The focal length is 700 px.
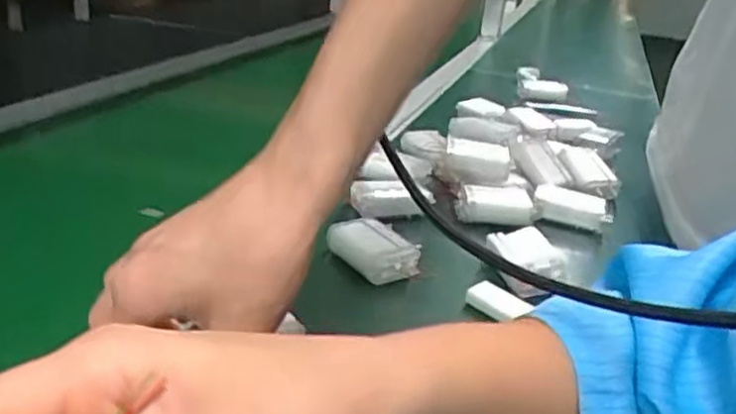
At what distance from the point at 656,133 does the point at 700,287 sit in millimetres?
369

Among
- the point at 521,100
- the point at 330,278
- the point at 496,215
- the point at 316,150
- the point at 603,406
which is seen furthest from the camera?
the point at 521,100

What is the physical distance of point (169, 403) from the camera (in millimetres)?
170

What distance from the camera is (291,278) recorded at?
11.41 inches

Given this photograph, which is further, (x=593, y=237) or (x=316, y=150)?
(x=593, y=237)

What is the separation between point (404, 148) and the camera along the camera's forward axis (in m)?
0.65

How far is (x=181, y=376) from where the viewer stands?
17.2 cm

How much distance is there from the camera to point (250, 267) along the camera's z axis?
28.6cm

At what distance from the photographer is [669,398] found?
10.02 inches

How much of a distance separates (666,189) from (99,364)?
48.9cm

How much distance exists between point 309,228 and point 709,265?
0.516 ft

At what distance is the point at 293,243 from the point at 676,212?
1.184 feet

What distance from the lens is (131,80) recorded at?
0.98 metres

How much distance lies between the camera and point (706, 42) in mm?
527

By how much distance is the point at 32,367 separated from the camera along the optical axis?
16.5 cm

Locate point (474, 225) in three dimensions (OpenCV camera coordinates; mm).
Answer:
(89, 15, 585)

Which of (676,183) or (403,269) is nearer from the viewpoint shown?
(403,269)

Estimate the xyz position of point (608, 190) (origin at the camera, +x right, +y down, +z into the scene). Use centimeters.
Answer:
(22.8, -1.6, 66.7)

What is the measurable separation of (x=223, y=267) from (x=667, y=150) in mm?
421

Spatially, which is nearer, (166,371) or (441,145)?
(166,371)

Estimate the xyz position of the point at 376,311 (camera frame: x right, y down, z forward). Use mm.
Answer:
(5, 68, 455)

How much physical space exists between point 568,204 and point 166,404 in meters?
0.48

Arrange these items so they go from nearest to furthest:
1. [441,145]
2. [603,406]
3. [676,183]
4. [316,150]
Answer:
[603,406] < [316,150] < [676,183] < [441,145]
